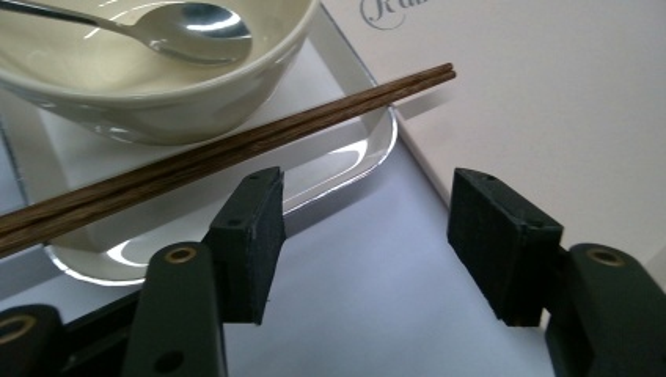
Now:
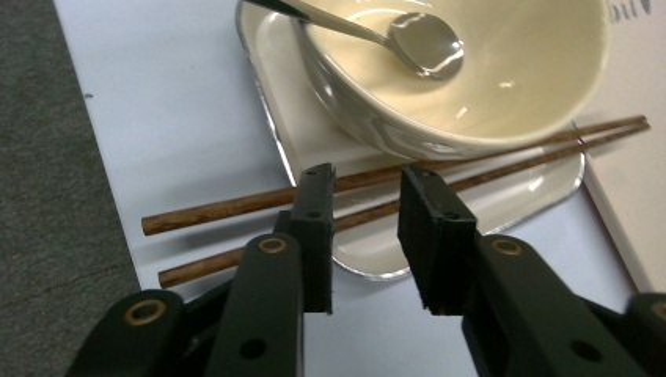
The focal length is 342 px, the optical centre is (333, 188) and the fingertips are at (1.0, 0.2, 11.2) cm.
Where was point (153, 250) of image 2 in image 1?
out of view
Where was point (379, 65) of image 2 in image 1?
[154, 60]
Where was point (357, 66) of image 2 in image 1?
[126, 64]
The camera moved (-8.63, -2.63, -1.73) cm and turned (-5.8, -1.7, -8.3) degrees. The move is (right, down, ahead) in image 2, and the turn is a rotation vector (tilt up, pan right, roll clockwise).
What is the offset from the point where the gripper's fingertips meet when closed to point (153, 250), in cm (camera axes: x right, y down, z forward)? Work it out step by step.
In image 1: out of view, so can't triangulate
Depth ≈ 14.0 cm
Right of the camera = (x - centre x) * depth / focal length = (153 - 333) * 14.0 / 342 = -7.4 cm
Down from the camera = (y - centre y) * depth / focal length = (250 - 188) * 14.0 / 342 = 2.5 cm
Offset = (right, down, depth) - fingertips = (-7.4, 2.5, 14.0) - (1.0, 0.2, 11.2) = (-8.4, 2.3, 2.8) cm
Between the fingers? no
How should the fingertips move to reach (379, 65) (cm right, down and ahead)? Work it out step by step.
In image 1: (154, 60)
Lens distortion: small
Corrected for the turn = (154, 60) rotated by (5.8, 1.7, 8.3) degrees = (182, -4)
Shift in x = 182 - 379 = -197 px
Pixels from centre = 182 - 333 = -151 px
Depth = (focal length * move right - pixels from centre * move ahead) / shift = (342 * (-8.63) - (-151) * (-1.73)) / (-197) = (-2951.46 - 261.23) / (-197) = -3212.69 / (-197) = 16.3 cm
Right of the camera = (x - centre x) * depth / focal length = (379 - 333) * 16.3 / 342 = 2.2 cm
Down from the camera = (y - centre y) * depth / focal length = (65 - 188) * 16.3 / 342 = -5.9 cm
Offset = (right, down, depth) - fingertips = (2.2, -5.9, 16.3) - (1.0, 0.2, 11.2) = (1.2, -6.1, 5.1) cm
Between the fingers? no
